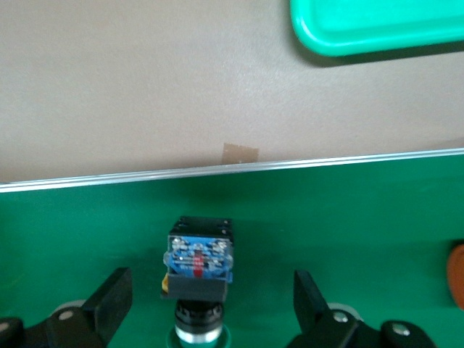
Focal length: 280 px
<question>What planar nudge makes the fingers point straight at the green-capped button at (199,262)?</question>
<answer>left: 7 mm; up: 18 mm</answer>
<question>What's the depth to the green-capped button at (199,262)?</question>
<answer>141 mm</answer>
